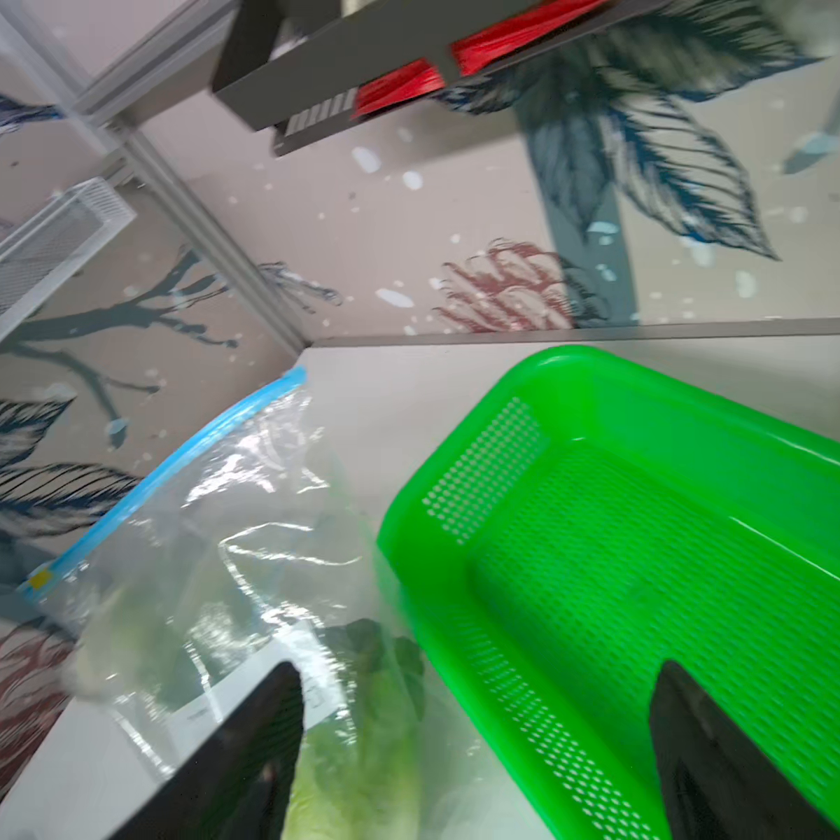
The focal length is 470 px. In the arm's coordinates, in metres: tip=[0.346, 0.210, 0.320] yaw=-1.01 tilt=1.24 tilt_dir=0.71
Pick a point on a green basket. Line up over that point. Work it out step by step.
Green basket: at (621, 526)
Where the gripper would land: (660, 823)
Error right in the picture ≈ 0.016 m (as if seen from straight overhead; perspective puts the point's pixel left of the landing spot)
Error up in the picture ≈ 0.193 m
Picture right, in the arm's axes = (cos(yaw), sin(yaw)) = (cos(-1.01), sin(-1.01)) = (0.532, -0.847)
Picture up, in the arm's axes = (-sin(yaw), cos(yaw)) = (0.847, 0.532)
Move = error right · picture right + error up · picture up = 0.016 · (0.532, -0.847) + 0.193 · (0.847, 0.532) = (0.172, 0.089) m
Goal = tip + move = (0.346, 0.210) + (0.172, 0.089) = (0.518, 0.299) m
Distance to move = √(0.172² + 0.089²) = 0.194 m
Lined up to begin with (within 0.02 m)? 0.194 ≥ 0.02, so no
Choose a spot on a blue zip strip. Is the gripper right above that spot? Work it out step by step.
Blue zip strip: at (192, 447)
Where the gripper would land: (660, 823)
Error right in the picture ≈ -0.235 m
Error up in the picture ≈ 0.175 m
Picture right, in the arm's axes = (cos(yaw), sin(yaw)) = (cos(-1.01), sin(-1.01)) = (0.532, -0.847)
Picture up, in the arm's axes = (-sin(yaw), cos(yaw)) = (0.847, 0.532)
Move = error right · picture right + error up · picture up = -0.235 · (0.532, -0.847) + 0.175 · (0.847, 0.532) = (0.023, 0.292) m
Goal = tip + move = (0.346, 0.210) + (0.023, 0.292) = (0.369, 0.502) m
Distance to move = √(0.023² + 0.292²) = 0.293 m
Lined up (within 0.02 m)? 0.293 ≥ 0.02, so no
